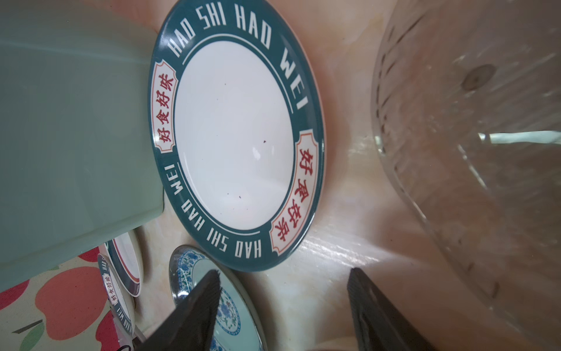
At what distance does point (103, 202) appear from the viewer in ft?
0.61

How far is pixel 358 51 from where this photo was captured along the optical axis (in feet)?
0.31

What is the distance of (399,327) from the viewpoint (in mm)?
61

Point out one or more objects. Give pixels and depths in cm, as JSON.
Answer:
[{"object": "lettered plate", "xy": [234, 137], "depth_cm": 15.0}]

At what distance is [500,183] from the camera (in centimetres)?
7.4

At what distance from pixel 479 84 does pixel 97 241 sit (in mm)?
306

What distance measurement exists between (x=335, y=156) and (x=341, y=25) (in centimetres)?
6.1

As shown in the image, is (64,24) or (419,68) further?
(64,24)

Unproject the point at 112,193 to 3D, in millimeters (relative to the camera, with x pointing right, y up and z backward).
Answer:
(-166, -23, -188)

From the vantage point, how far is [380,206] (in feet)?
0.33

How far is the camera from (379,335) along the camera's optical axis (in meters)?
0.07

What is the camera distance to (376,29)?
0.09 meters

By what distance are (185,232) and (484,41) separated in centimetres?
27.3

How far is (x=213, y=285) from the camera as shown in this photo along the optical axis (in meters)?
0.09

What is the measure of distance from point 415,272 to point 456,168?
5.2cm

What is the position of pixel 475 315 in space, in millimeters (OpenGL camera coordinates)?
(85, -62, -87)

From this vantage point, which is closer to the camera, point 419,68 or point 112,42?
point 419,68

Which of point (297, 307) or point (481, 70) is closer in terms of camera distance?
point (481, 70)
